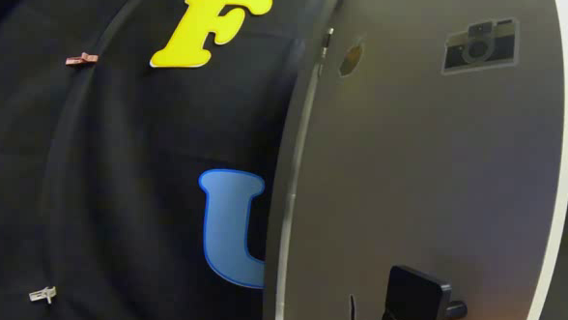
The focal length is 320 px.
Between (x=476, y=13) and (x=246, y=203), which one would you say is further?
(x=246, y=203)

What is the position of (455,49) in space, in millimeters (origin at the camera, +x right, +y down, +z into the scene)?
(88, -76, 146)

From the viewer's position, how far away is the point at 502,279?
0.321 feet

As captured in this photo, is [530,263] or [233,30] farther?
[233,30]

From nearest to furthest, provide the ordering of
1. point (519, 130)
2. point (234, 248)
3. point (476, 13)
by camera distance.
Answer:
point (519, 130)
point (476, 13)
point (234, 248)

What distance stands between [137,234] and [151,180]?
0.135 m

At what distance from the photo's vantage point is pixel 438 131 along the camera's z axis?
0.143 m

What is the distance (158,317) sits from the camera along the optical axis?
59.6 centimetres

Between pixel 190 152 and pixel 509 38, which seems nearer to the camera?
pixel 509 38

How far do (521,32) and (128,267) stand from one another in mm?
780

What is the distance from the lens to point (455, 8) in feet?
0.499

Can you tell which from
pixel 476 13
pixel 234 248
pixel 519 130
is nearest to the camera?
pixel 519 130

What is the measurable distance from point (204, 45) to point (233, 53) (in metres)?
0.083

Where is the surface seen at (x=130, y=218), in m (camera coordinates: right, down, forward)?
(-0.356, 0.120, 0.632)

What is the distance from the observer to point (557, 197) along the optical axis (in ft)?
0.285

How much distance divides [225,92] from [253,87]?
6.0 cm

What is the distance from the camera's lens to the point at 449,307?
107mm

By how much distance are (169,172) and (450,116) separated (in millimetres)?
590

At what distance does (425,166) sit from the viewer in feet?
0.473

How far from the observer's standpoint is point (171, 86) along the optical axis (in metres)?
0.657

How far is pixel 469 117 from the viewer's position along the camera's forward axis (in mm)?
131

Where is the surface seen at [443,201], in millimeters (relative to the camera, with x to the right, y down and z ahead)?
(76, 21, 132)

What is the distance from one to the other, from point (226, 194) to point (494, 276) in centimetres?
53.6
